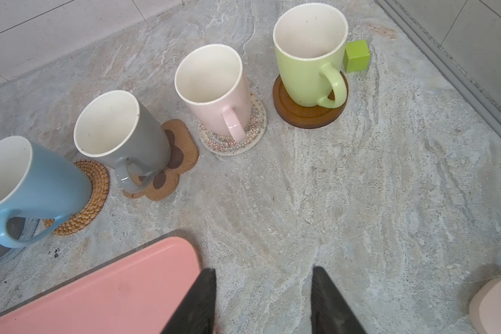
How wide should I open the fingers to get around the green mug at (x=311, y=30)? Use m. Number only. 0.073
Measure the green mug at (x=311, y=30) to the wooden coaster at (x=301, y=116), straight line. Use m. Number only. 0.107
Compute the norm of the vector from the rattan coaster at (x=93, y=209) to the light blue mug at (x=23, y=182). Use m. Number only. 0.105
